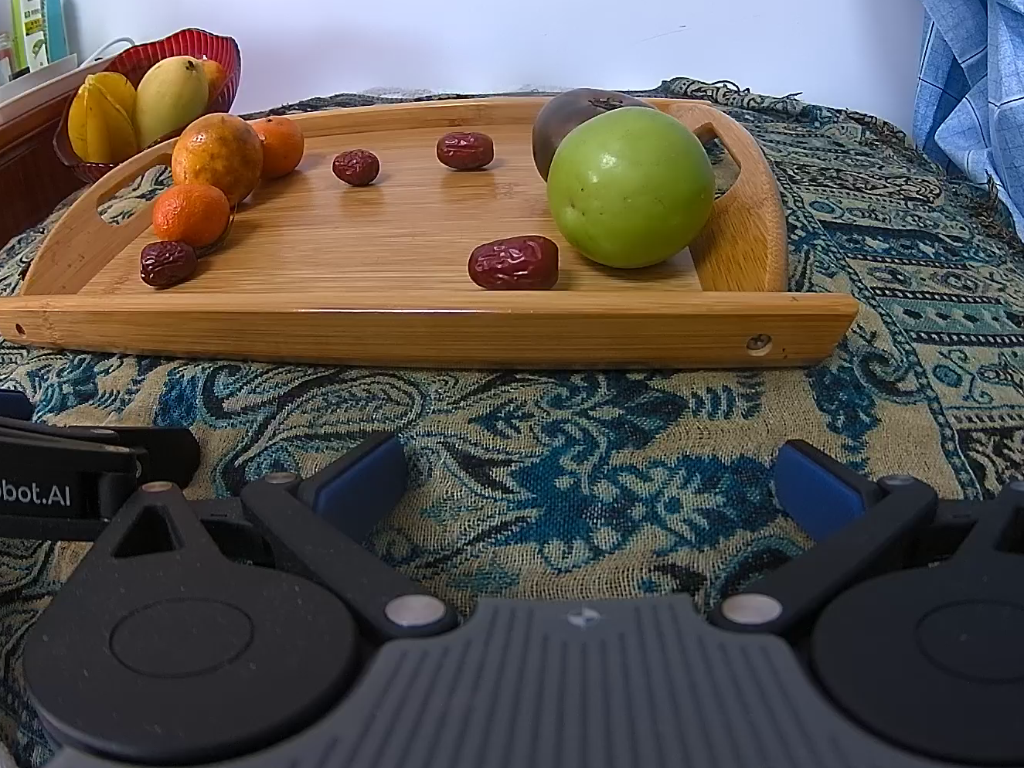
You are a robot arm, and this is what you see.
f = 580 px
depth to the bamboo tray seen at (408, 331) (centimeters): 16.8
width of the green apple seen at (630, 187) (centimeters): 5.7
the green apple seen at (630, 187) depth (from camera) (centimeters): 18.3
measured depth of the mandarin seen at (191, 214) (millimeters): 211
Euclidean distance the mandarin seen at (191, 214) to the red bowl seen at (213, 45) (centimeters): 40.5
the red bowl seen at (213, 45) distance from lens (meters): 0.464
